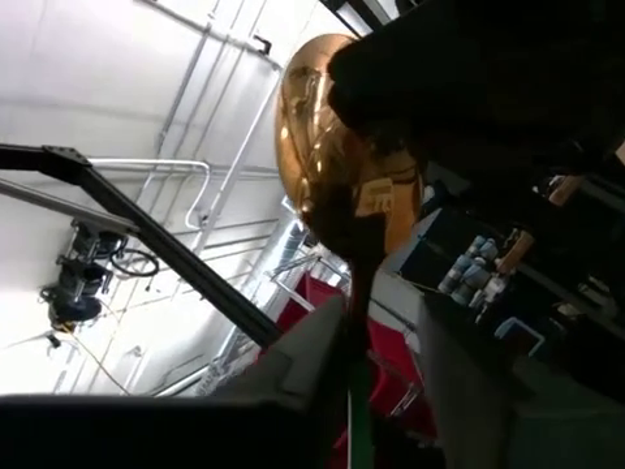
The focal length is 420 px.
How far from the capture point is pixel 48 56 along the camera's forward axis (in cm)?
206.6

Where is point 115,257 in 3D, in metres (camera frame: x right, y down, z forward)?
(-1.319, 0.154, 2.923)

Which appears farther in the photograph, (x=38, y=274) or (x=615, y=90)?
(x=38, y=274)

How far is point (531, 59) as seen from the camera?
103 millimetres

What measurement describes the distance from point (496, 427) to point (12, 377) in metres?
3.78

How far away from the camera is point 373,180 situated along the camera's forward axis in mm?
93

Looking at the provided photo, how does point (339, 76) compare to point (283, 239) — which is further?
point (283, 239)

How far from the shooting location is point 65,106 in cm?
226.9

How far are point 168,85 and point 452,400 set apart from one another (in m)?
2.93

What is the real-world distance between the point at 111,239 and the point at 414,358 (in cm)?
212.4

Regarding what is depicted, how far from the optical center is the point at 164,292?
3775mm

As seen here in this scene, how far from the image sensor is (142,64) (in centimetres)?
246.9

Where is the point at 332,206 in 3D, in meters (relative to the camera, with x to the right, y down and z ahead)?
(0.005, -0.006, 0.094)

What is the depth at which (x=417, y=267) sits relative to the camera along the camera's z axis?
468.1 cm

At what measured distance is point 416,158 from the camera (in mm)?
95

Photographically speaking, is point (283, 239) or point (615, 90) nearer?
point (615, 90)

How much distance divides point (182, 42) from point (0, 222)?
1.43 m
